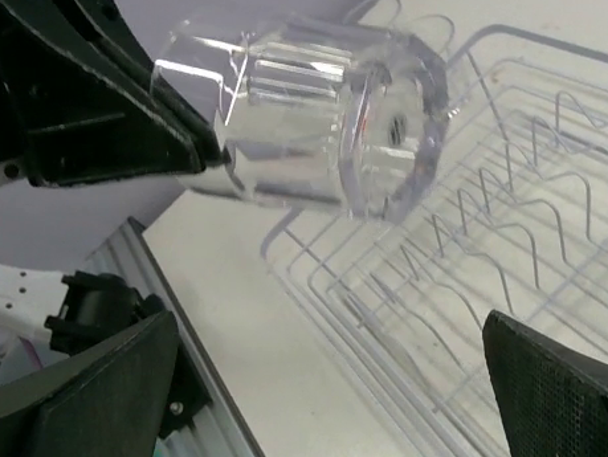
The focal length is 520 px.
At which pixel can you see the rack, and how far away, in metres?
(493, 184), 0.514 metres

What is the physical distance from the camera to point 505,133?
0.540 m

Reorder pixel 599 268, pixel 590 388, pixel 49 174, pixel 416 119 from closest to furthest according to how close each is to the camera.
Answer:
pixel 590 388, pixel 416 119, pixel 49 174, pixel 599 268

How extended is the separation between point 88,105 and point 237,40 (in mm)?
66

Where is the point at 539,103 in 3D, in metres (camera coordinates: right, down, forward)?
(0.248, -0.131, 0.538)

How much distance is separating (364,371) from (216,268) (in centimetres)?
27.0

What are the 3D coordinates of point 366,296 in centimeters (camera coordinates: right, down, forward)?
(6.3, 6.8, 52.2)

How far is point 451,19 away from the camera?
0.694 metres

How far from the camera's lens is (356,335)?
501 mm

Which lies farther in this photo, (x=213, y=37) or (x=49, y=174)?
(x=49, y=174)

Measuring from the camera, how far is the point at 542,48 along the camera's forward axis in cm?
58.0

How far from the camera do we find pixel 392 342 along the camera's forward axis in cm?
47.7

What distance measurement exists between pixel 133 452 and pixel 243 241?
1.831 ft

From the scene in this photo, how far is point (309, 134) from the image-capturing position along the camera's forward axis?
0.551 ft

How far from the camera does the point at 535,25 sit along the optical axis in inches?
23.75

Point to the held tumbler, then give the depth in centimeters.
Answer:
(307, 111), 16.7 centimeters

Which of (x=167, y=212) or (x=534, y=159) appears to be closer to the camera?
(x=534, y=159)

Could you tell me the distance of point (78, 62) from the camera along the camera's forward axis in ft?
0.623

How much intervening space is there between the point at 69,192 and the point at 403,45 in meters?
0.720
